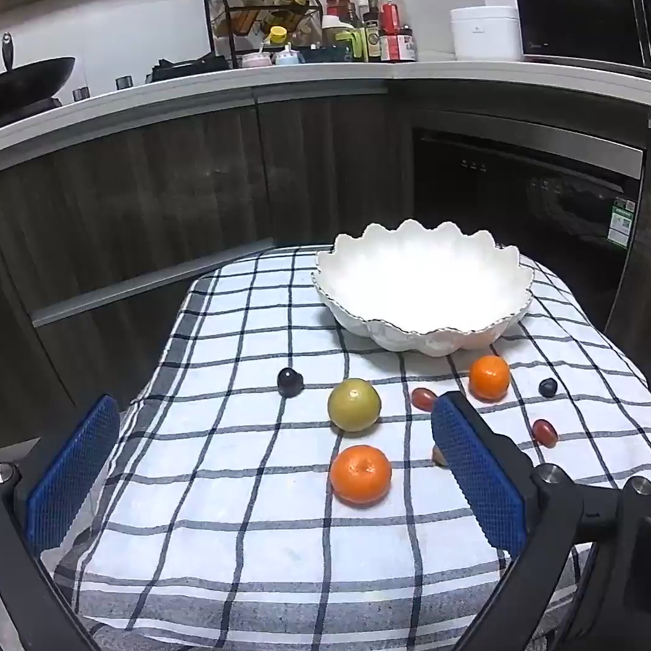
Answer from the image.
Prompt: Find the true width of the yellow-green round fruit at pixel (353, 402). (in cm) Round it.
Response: Roughly 5 centimeters

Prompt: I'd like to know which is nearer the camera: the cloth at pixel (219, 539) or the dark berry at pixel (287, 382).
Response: The cloth

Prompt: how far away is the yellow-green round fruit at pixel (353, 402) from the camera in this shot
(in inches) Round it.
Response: Roughly 12 inches

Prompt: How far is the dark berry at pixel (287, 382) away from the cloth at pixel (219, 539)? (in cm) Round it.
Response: Roughly 17 centimeters

